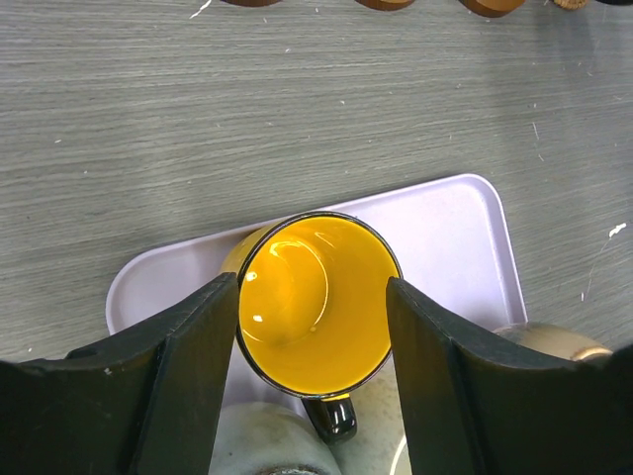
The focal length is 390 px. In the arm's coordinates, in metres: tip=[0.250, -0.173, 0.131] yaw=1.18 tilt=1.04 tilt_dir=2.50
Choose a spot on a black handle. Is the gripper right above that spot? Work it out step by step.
Black handle: pixel (332, 418)
Going straight down, the gripper lands at: (248, 282)
Offset right in the picture ≈ 0.033 m
Offset up in the picture ≈ -0.069 m
Picture right, in the arm's axes = (cos(yaw), sin(yaw)) = (cos(1.18), sin(1.18)) = (0.381, 0.925)
Picture up, in the arm's axes = (-sin(yaw), cos(yaw)) = (-0.925, 0.381)
Move = offset right × picture right + offset up × picture up = 0.033 × (0.381, 0.925) + (-0.069) × (-0.925, 0.381) = (0.076, 0.004) m
Goal = tip + move = (0.250, -0.173) + (0.076, 0.004) = (0.326, -0.169) m
Length of the move = √(0.076² + 0.004²) = 0.076 m
Lined up (within 0.02 m)? 0.076 ≥ 0.02, so no
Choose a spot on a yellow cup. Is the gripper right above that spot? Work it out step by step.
Yellow cup: pixel (315, 269)
Going straight down, the gripper lands at: (248, 282)
Offset right in the picture ≈ 0.042 m
Offset up in the picture ≈ 0.009 m
Picture right, in the arm's axes = (cos(yaw), sin(yaw)) = (cos(1.18), sin(1.18)) = (0.381, 0.925)
Picture up, in the arm's axes = (-sin(yaw), cos(yaw)) = (-0.925, 0.381)
Move = offset right × picture right + offset up × picture up = 0.042 × (0.381, 0.925) + 0.009 × (-0.925, 0.381) = (0.008, 0.042) m
Goal = tip + move = (0.250, -0.173) + (0.008, 0.042) = (0.258, -0.131) m
Length of the move = √(0.008² + 0.042²) = 0.043 m
Lined up (within 0.02 m)? 0.043 ≥ 0.02, so no
